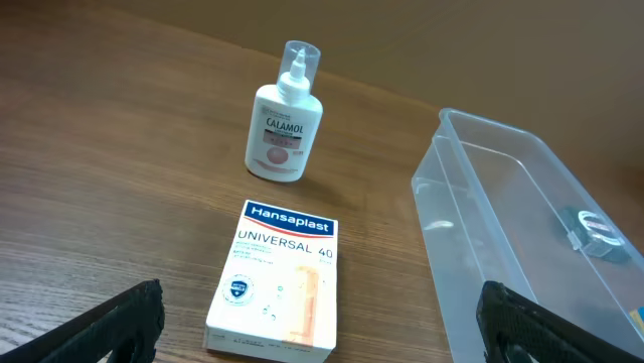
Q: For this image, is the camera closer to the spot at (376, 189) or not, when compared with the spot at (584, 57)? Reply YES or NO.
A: YES
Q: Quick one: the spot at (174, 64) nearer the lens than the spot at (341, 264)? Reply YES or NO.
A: NO
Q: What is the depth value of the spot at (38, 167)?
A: approximately 28.0 cm
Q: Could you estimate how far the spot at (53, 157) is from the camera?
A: approximately 29.2 cm
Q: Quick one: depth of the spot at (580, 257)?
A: approximately 29.6 cm
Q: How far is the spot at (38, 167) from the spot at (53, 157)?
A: approximately 1.6 cm
